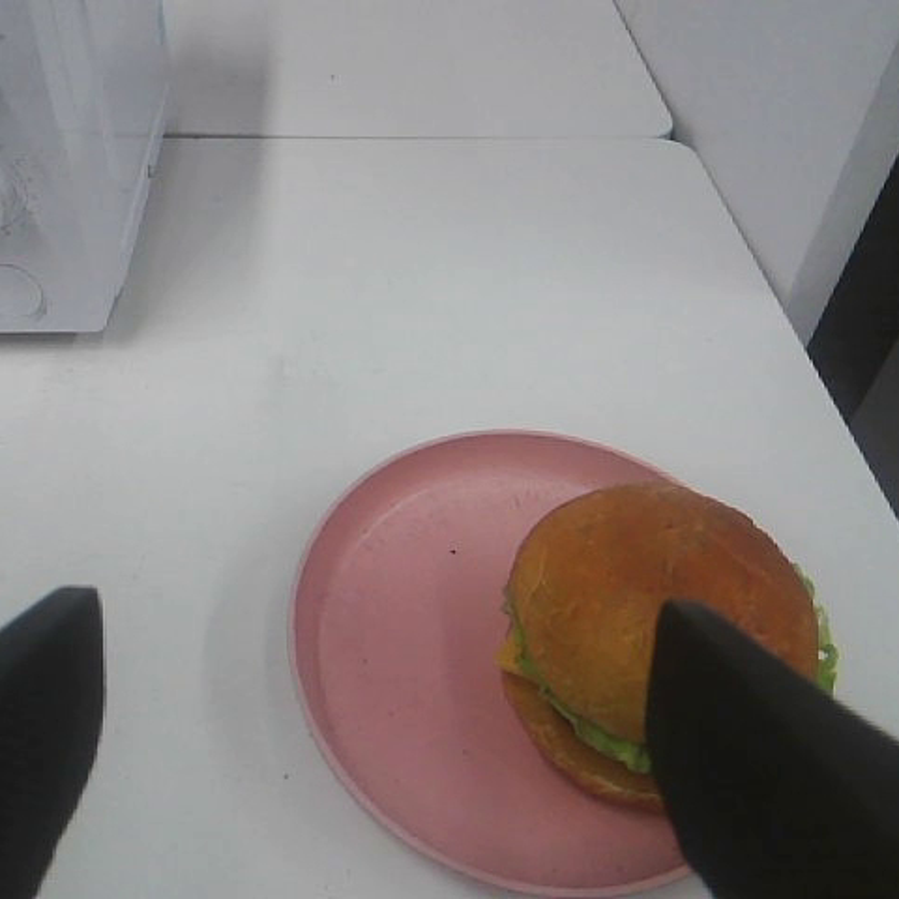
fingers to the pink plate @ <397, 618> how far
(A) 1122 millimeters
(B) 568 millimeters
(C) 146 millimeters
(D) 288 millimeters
D
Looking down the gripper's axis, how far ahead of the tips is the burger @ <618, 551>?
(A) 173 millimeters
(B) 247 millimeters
A
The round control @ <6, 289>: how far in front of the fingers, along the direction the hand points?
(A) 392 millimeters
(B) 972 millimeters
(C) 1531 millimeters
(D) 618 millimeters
A
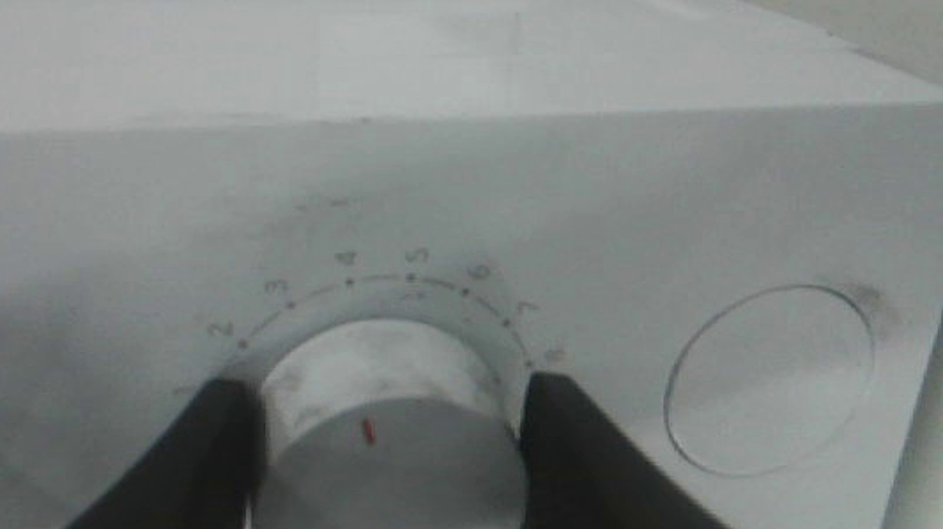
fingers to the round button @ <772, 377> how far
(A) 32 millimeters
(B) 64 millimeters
B
